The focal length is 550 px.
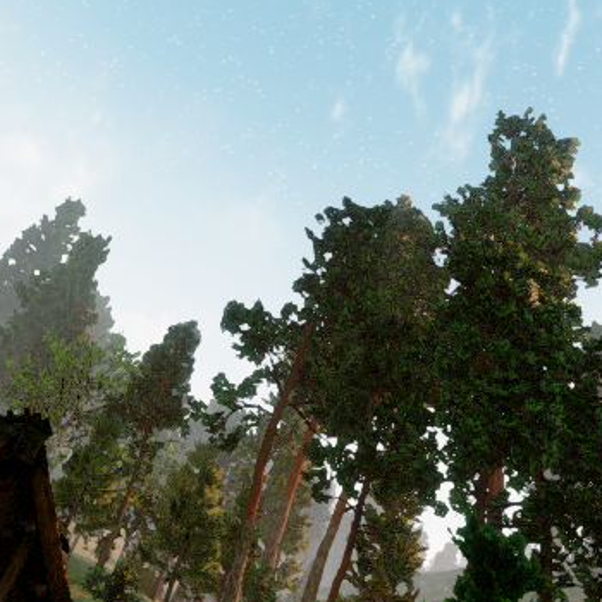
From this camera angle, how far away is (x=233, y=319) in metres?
43.7

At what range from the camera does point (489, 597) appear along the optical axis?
1223 cm

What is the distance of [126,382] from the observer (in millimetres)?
64730

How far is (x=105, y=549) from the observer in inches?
2017

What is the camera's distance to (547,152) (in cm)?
6133

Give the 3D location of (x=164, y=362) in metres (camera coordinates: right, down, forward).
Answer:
(-14.77, 6.23, 58.94)

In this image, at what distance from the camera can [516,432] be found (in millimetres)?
30621

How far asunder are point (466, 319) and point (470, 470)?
8.52m

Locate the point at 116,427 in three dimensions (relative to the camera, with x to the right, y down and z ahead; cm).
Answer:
(-1665, 1098, 4966)

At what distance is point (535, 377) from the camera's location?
32.9 meters

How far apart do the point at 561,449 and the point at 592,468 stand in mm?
1537

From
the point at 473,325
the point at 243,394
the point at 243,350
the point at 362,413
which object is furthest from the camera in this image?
the point at 243,350

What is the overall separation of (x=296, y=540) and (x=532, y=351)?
2039 inches

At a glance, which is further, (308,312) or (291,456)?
(291,456)

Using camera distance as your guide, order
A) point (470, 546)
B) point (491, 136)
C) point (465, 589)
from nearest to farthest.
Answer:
point (465, 589), point (470, 546), point (491, 136)

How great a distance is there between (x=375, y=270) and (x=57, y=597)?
131 feet

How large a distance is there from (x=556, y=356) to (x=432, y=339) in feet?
25.2

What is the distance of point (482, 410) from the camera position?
111 ft

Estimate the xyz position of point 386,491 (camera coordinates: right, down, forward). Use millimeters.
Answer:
(4610, 10591, 34764)

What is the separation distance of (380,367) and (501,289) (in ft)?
30.7

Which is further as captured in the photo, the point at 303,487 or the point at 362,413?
the point at 303,487

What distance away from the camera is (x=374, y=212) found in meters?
49.0
